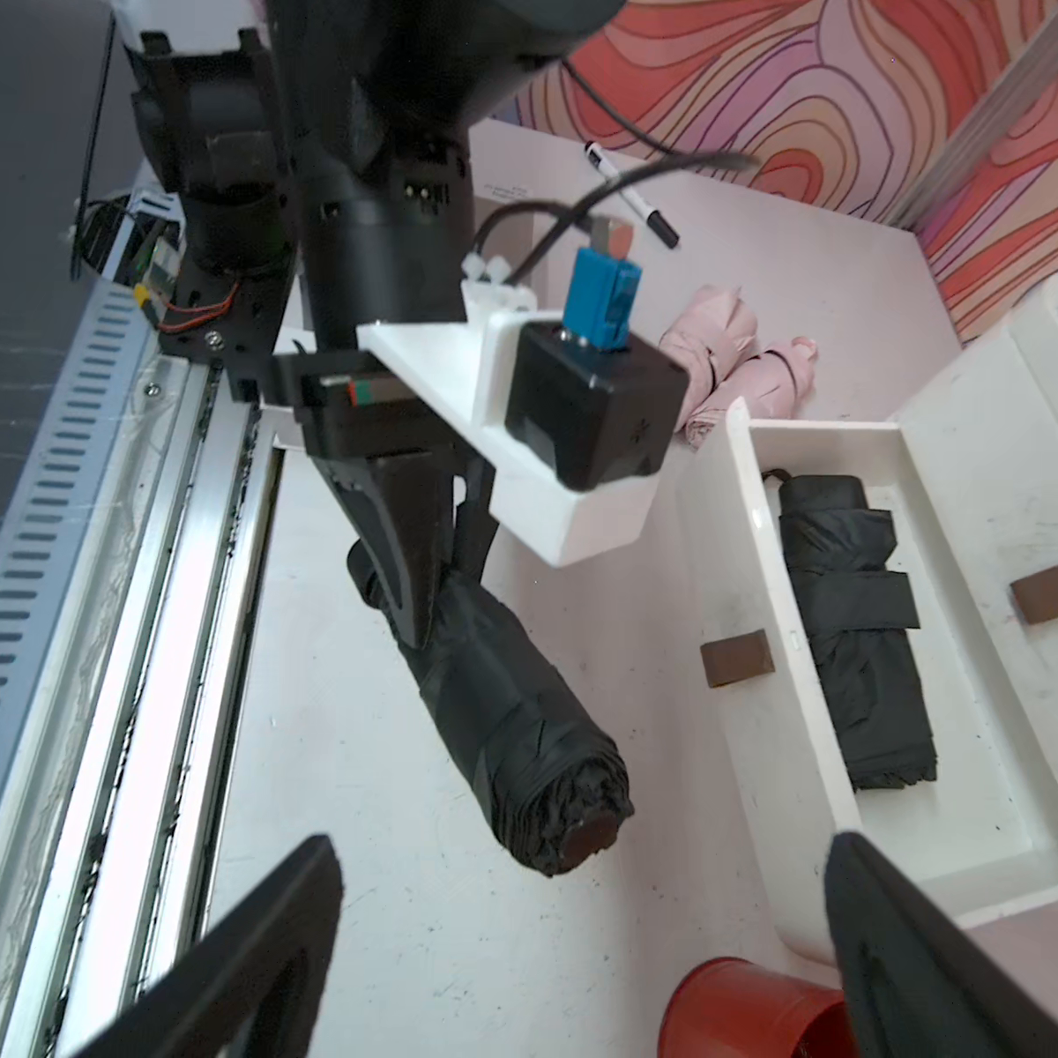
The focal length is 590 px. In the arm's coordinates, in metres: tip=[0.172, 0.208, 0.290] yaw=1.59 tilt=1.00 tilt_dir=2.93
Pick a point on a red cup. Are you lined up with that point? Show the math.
Red cup: at (738, 1011)
Spot straight below the gripper: (420, 869)
Offset right in the image ≈ 0.152 m
Offset up in the image ≈ -0.056 m
Image right, in the arm's axes = (cos(yaw), sin(yaw)) = (cos(1.59), sin(1.59)) = (-0.019, 1.000)
Image up, in the arm's axes = (-sin(yaw), cos(yaw)) = (-1.000, -0.019)
Move = offset right * image right + offset up * image up = 0.152 * (-0.019, 1.000) + (-0.056) * (-1.000, -0.019) = (0.053, 0.153) m
Target = tip + move = (0.172, 0.208) + (0.053, 0.153) = (0.225, 0.361) m
Length of the move = sqrt(0.053^2 + 0.153^2) = 0.162 m
Lined up (within 0.02 m)? 0.162 >= 0.02, so no
